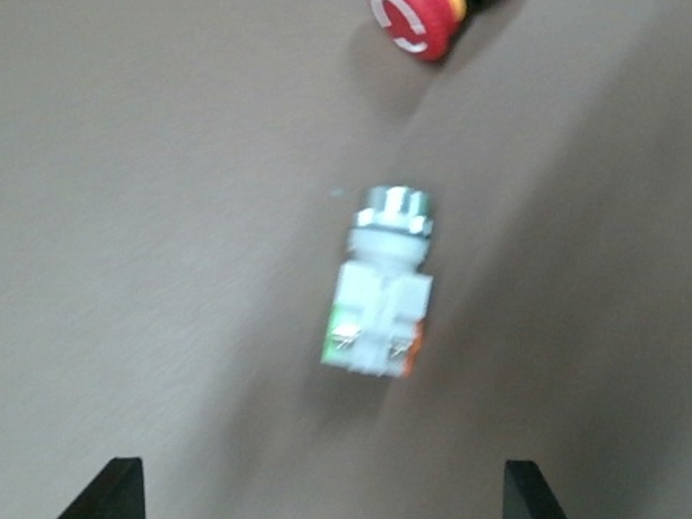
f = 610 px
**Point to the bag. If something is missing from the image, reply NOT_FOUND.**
NOT_FOUND

**How far off is the spot at 364,81 from whoever took this picture?**
Around 245 mm.

**Where along the depth axis is the spot at 360,322, counting from the camera?**
Around 205 mm.

